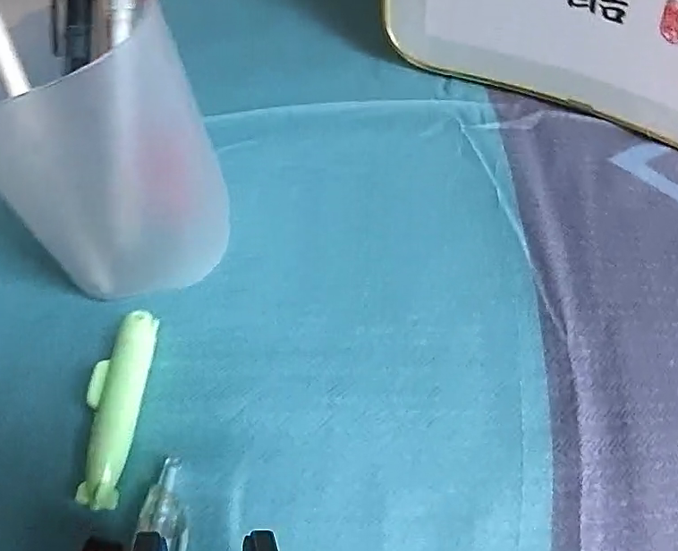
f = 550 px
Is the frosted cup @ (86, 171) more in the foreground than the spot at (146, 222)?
yes

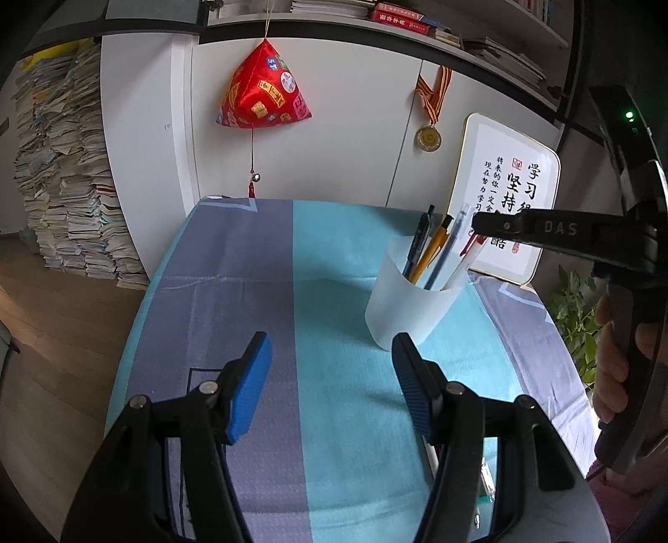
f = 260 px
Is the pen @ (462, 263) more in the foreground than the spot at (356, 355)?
yes

